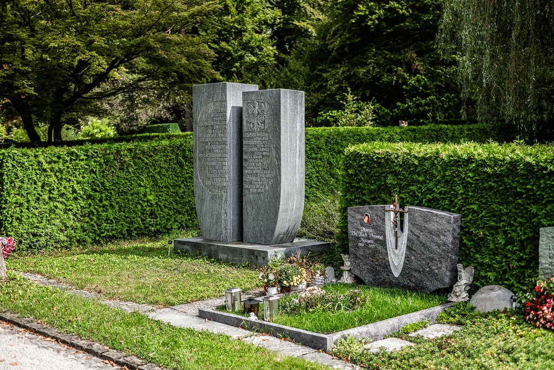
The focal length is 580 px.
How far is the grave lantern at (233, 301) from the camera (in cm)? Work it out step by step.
Endpoints: (233, 287), (233, 311)
Real span ≈ 29.1 cm
Apparent span = 311 - 287 = 24 px
Depth = focal length × real span / apparent span = 580 × 29.1 / 24 = 703.2 cm
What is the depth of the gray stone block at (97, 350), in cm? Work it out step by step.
Endpoints: (83, 350), (108, 347)
Real span ≈ 25.0 cm
Apparent span = √((108 - 83)² + (350 - 347)²) = 25 px
Depth = focal length × real span / apparent span = 580 × 25.0 / 25 = 580.0 cm
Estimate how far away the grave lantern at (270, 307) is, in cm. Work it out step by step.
Endpoints: (267, 296), (268, 320)
Real span ≈ 28.0 cm
Apparent span = √((268 - 267)² + (320 - 296)²) = 24 px
Depth = focal length × real span / apparent span = 580 × 28.0 / 24 = 676.7 cm
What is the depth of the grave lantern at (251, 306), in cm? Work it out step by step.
Endpoints: (242, 301), (261, 301)
Real span ≈ 22.3 cm
Apparent span = 261 - 242 = 19 px
Depth = focal length × real span / apparent span = 580 × 22.3 / 19 = 680.7 cm
